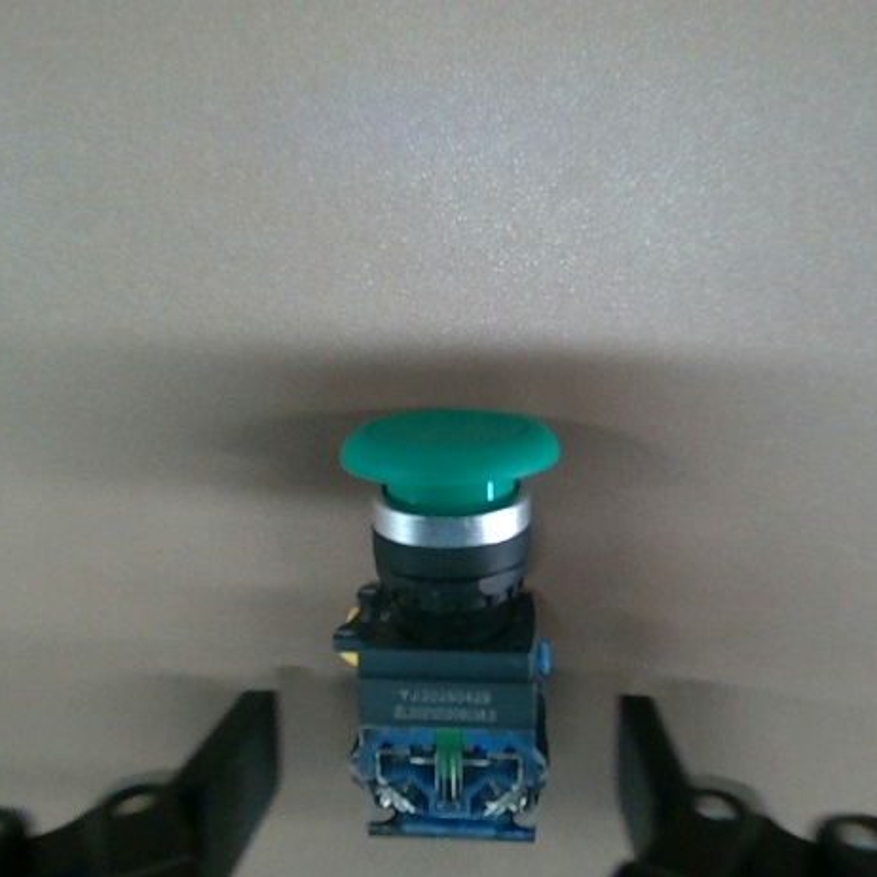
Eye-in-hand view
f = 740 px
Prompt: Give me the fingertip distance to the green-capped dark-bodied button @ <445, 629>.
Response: My estimate: 42 millimetres.

